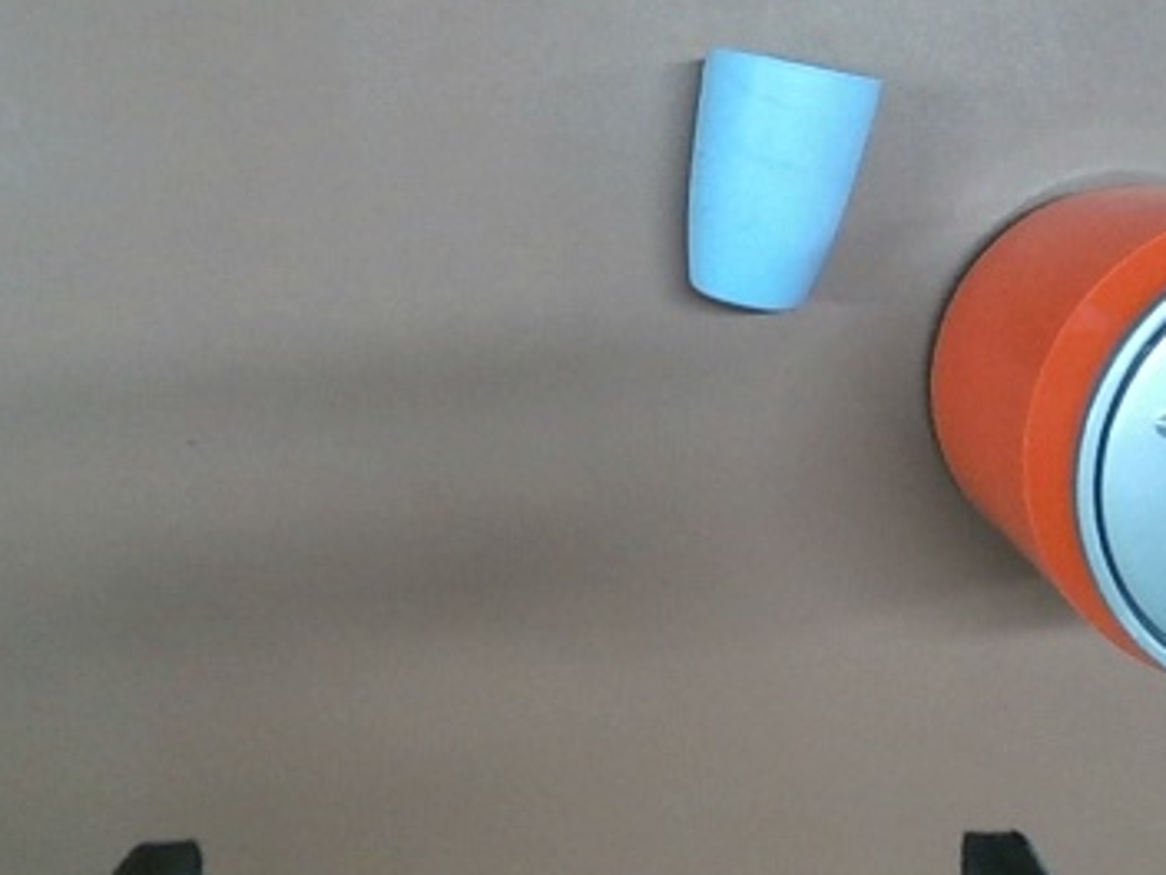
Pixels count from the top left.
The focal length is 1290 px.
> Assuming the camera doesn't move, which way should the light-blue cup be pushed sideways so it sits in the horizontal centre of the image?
left
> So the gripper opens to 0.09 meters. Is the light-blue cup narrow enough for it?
Yes.
